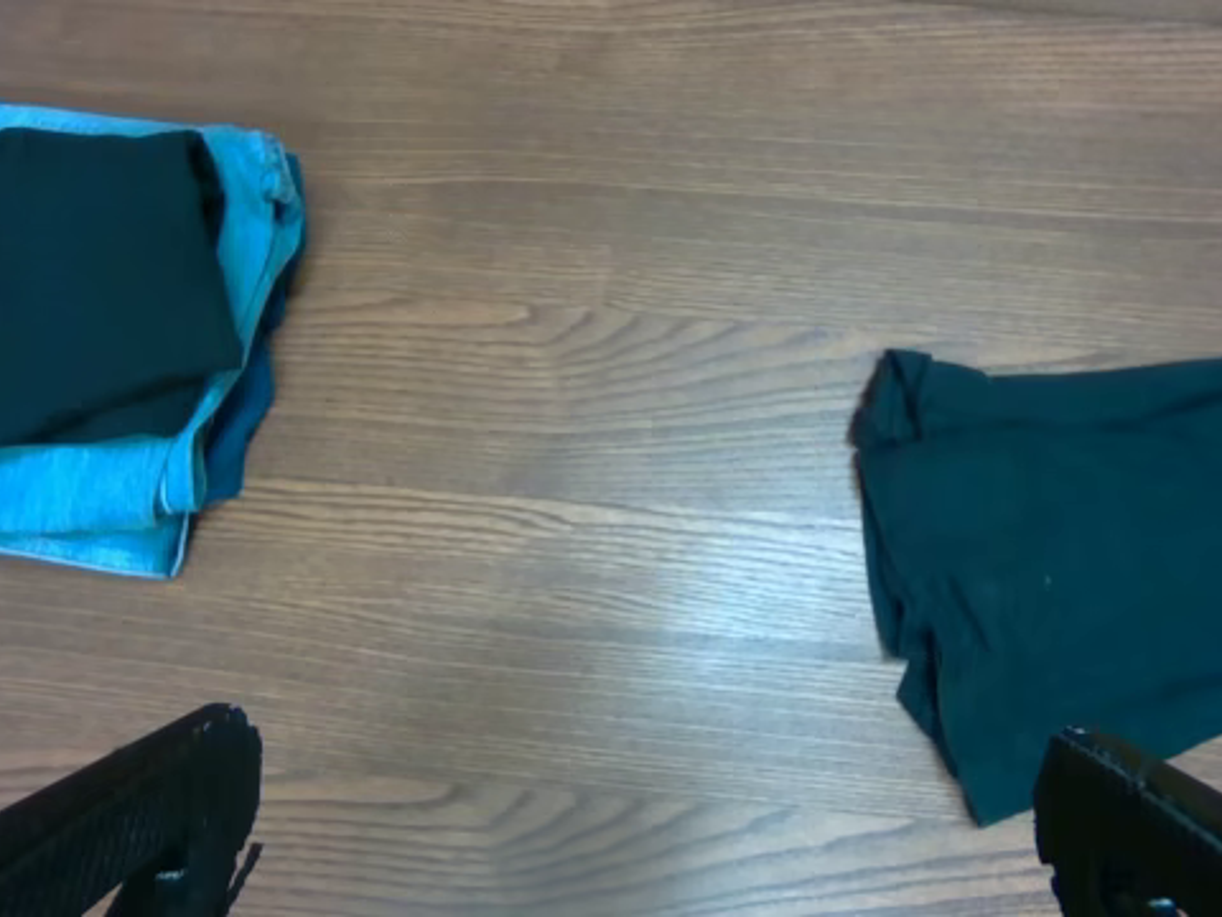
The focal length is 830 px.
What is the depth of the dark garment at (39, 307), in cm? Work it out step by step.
Physical size ~ 15.6 cm
Edges: (39, 131), (39, 441)
Size in the image = 441 - 131 = 310 px
Depth = focal length * physical size / size in the image = 830 * 15.6 / 310 = 41.8 cm
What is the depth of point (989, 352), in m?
0.519
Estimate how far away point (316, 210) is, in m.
0.538
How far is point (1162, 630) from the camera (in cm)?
47.1
